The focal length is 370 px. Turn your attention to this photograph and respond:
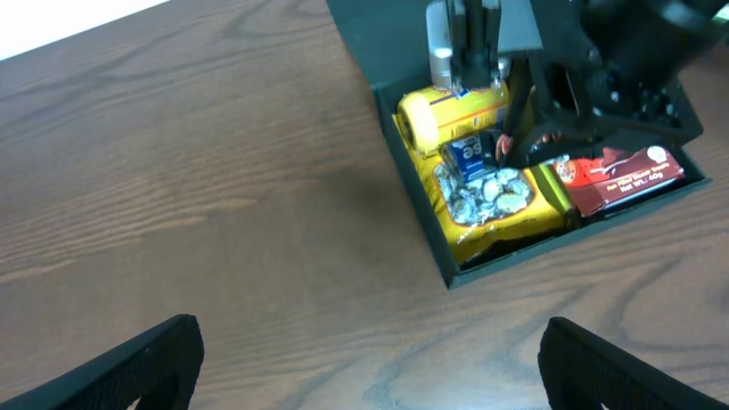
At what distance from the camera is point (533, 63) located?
0.647 feet

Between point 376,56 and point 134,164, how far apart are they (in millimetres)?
316

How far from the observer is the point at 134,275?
0.40 meters

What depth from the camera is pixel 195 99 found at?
46.1cm

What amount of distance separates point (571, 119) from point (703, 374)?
26.6cm

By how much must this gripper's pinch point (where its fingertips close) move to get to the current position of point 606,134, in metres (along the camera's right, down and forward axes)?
(0.118, -0.069, 0.084)

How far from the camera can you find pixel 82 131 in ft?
1.55

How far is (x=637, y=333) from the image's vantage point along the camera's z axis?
1.015 ft

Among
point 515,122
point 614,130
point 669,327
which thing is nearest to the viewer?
point 614,130

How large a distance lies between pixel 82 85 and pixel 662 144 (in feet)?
2.09

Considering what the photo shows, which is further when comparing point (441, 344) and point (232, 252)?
point (232, 252)

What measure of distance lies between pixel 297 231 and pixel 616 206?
282 millimetres

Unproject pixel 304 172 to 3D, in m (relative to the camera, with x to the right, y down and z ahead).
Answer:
(-0.069, -0.037, 0.405)

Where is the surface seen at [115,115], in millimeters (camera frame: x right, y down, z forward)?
(-325, -117, 473)

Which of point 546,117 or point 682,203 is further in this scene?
point 682,203

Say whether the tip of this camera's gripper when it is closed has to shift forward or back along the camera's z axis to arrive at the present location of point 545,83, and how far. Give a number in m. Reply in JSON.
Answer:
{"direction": "forward", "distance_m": 0.098}

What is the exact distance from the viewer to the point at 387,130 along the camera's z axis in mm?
358

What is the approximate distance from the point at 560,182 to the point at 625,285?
11.2cm

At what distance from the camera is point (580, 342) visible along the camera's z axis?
79 millimetres

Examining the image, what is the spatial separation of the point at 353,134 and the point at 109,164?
304 mm

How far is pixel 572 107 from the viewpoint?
19.0 centimetres

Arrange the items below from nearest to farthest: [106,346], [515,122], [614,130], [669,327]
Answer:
[614,130] → [515,122] → [669,327] → [106,346]

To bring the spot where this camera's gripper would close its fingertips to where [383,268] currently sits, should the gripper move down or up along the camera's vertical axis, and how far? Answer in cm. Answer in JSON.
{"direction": "down", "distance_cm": 2.6}

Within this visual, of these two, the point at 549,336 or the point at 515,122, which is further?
the point at 515,122

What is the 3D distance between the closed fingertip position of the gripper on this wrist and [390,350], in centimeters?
25.9

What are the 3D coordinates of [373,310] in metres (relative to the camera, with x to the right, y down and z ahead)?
(0.005, 0.098, 0.348)

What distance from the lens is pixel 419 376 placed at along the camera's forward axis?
12.78 inches
